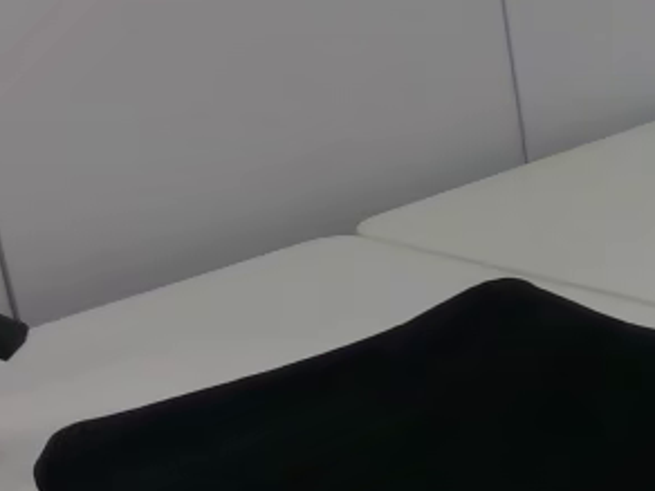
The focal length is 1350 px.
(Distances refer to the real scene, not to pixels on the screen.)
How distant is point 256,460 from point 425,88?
1.598 ft

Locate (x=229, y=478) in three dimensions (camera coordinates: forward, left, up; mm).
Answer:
(534, 37, -90)

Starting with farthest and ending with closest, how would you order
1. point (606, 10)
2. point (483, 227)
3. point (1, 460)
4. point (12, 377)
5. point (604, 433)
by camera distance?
1. point (606, 10)
2. point (483, 227)
3. point (12, 377)
4. point (1, 460)
5. point (604, 433)

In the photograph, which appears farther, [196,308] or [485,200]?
[485,200]

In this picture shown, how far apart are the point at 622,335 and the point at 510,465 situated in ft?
0.448

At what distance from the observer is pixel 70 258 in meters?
0.890

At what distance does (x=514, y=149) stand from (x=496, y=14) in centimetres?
10.3

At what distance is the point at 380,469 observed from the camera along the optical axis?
522 mm

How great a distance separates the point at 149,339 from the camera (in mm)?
757

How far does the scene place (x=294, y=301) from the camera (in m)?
0.777

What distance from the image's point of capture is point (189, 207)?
0.918m

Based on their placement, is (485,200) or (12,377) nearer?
(12,377)

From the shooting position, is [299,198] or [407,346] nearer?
[407,346]

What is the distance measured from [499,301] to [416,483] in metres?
0.198

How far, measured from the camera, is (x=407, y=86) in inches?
38.25

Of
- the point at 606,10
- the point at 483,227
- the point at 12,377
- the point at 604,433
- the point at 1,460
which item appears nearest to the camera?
the point at 604,433

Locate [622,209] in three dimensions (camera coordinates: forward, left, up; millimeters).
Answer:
(832, -183, 22)

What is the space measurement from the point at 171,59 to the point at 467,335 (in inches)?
13.32

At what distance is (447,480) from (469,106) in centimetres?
53.4

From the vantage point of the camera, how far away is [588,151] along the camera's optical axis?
100.9 centimetres

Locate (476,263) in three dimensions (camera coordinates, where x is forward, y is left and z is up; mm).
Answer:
(781, -86, -10)

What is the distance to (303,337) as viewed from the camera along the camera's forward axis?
71.1 centimetres

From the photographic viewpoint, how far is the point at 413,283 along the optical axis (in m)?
0.767
